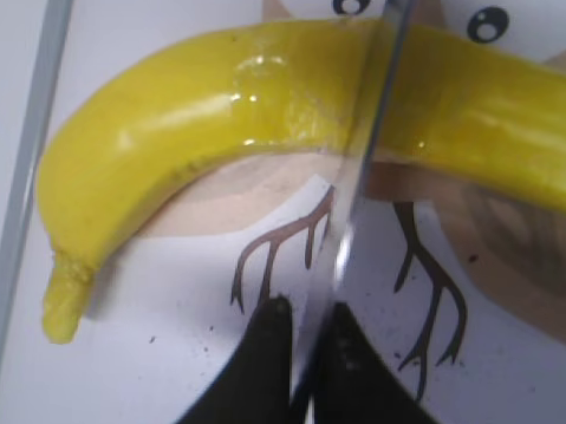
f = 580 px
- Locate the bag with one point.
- I can't tell, because I don't see any bag.
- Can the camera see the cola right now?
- no
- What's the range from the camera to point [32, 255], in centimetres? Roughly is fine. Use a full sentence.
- From the viewpoint of this photo, point [32, 255] is 18 cm away.
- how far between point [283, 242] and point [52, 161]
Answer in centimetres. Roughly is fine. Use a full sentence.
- Point [283, 242] and point [52, 161] sit about 7 cm from each other.
